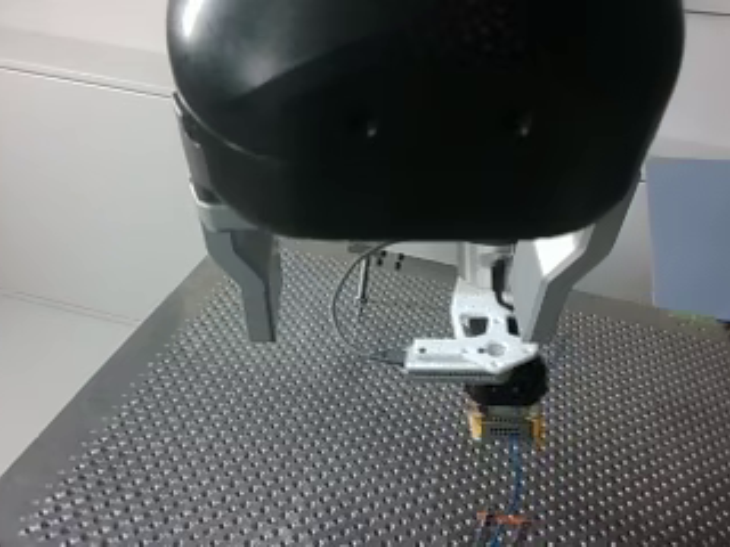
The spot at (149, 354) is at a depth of 837 mm.
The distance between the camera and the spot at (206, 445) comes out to 719 mm.
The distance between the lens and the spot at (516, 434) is 648 mm.
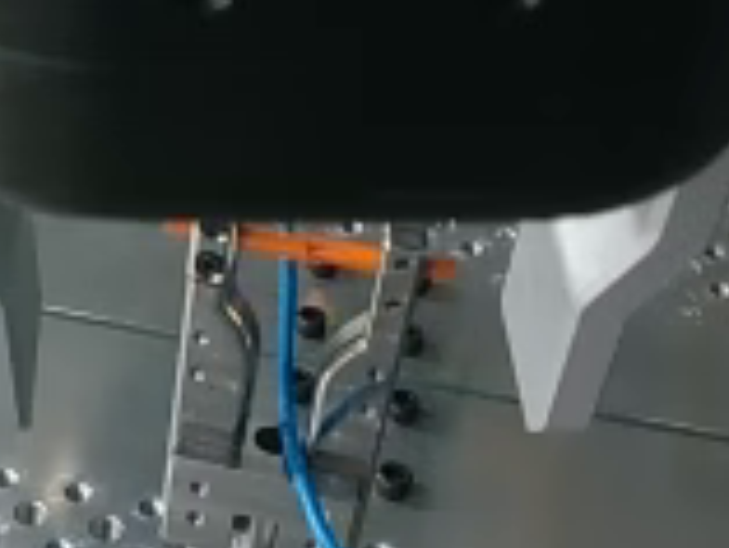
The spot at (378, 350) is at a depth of 203 mm.
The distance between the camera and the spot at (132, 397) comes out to 395 mm.
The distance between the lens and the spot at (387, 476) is 385 mm.
